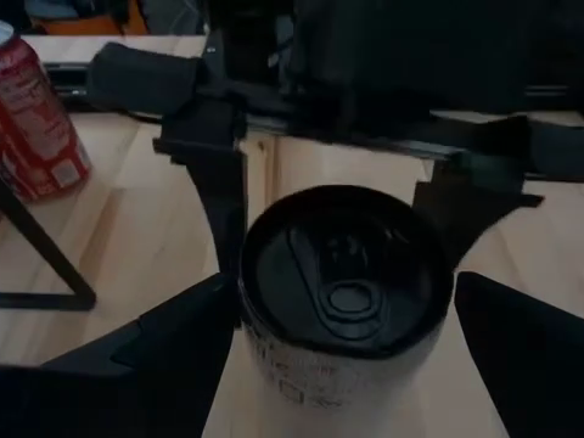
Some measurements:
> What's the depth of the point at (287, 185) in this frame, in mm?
343
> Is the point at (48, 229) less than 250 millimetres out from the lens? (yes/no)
no
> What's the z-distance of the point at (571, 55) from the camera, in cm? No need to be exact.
39
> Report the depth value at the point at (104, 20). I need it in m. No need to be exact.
1.63
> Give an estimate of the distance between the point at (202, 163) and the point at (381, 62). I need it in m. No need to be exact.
0.07
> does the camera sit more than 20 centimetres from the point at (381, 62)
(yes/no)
no
